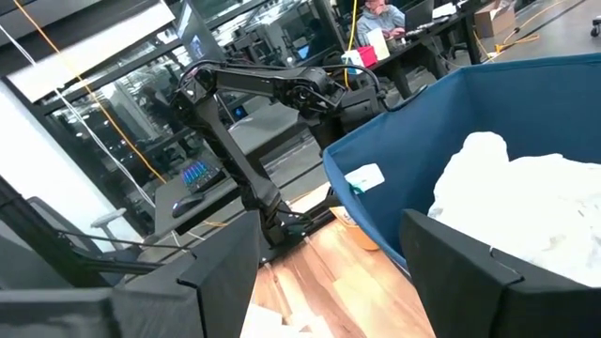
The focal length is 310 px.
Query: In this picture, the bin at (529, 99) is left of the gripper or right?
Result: Confirmed: right.
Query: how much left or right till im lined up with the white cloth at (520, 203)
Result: 19.5 centimetres right, roughly.
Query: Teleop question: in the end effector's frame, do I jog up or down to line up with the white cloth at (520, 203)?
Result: Move the gripper down.
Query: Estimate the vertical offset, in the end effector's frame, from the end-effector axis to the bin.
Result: Offset is 0.3 centimetres up.
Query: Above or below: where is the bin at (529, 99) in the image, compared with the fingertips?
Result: In the image, the bin at (529, 99) is above the fingertips.
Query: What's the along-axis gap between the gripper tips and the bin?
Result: About 30.1 centimetres.
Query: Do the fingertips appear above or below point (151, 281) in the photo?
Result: In the photo, the fingertips are above point (151, 281).
